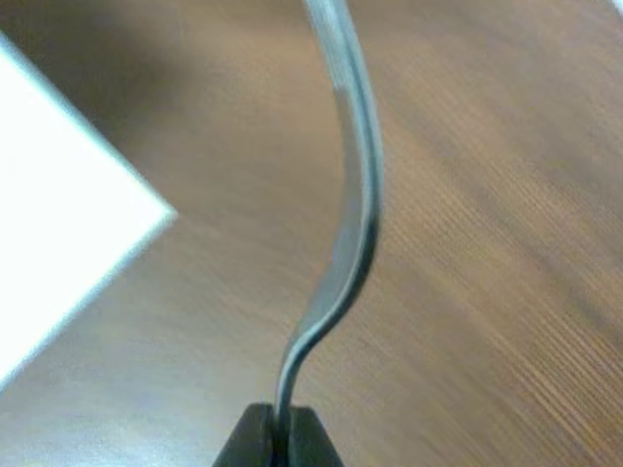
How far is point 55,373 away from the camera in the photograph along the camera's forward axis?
0.198 m

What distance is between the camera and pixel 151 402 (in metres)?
0.207

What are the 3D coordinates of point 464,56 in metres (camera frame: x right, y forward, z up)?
(0.064, 0.223, 0.074)

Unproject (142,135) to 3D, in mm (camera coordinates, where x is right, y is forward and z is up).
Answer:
(-66, 199, 38)

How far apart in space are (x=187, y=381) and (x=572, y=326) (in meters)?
0.173

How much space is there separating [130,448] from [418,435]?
0.123 metres

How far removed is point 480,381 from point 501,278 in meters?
0.047

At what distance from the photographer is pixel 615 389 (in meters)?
0.250

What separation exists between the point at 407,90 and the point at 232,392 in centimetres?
14.4

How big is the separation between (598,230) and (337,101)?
132 mm

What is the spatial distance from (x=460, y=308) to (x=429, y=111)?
0.086 metres

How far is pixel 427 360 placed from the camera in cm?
23.0

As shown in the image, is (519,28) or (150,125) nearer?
(150,125)

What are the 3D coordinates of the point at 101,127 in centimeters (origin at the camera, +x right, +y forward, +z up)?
(-8.1, 19.5, 4.1)

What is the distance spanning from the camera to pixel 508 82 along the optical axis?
22.8cm

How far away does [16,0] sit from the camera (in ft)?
0.610

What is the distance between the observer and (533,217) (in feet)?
0.771

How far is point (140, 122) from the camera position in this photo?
0.198 meters

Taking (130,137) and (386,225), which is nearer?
(130,137)

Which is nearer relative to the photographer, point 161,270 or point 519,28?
point 161,270

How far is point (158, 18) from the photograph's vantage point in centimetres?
19.7
